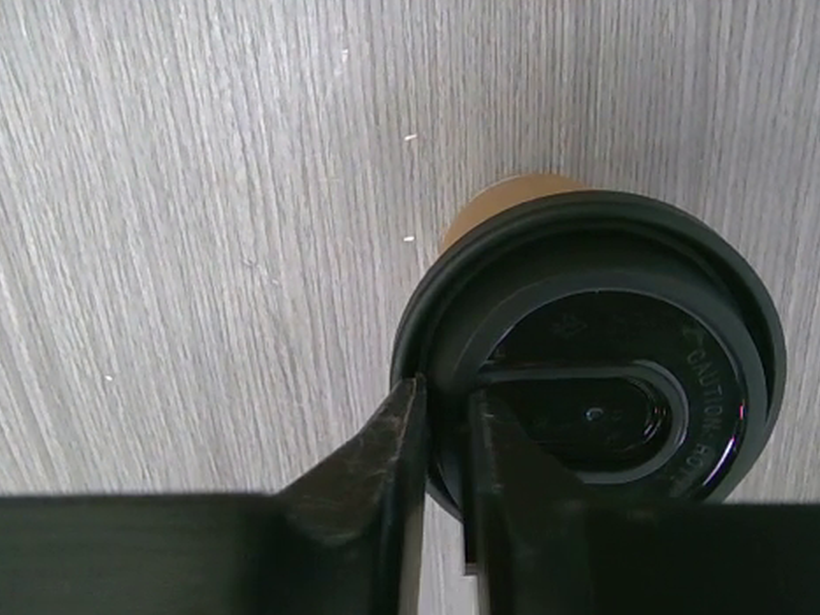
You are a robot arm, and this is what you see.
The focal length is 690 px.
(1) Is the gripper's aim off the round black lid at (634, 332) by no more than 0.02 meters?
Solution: No
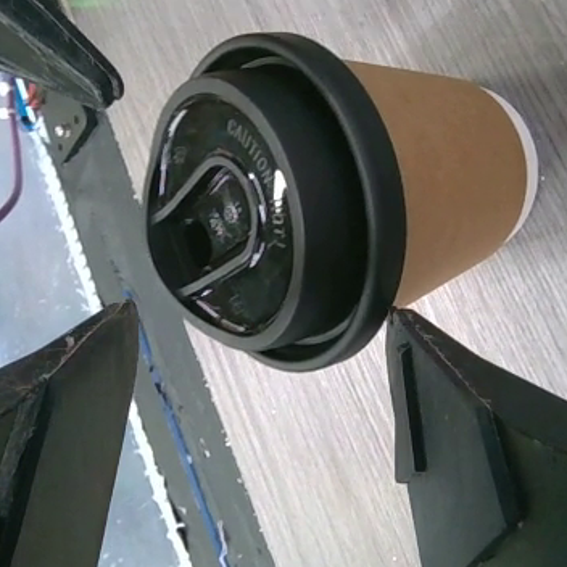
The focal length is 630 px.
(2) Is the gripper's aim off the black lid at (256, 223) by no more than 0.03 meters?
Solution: Yes
